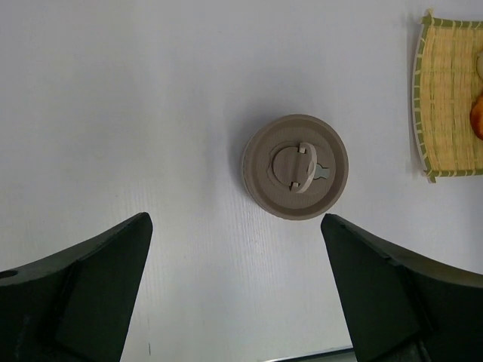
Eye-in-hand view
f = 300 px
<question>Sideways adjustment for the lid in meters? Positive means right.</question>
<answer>0.057</answer>
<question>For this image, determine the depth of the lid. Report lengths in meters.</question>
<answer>0.318</answer>
